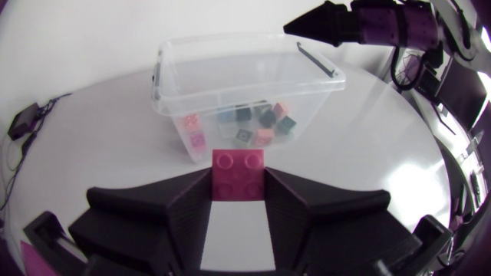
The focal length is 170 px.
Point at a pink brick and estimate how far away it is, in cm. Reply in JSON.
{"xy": [239, 162], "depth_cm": 10.2}
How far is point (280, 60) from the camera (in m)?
0.370
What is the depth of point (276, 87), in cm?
19.6
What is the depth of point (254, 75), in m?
0.380
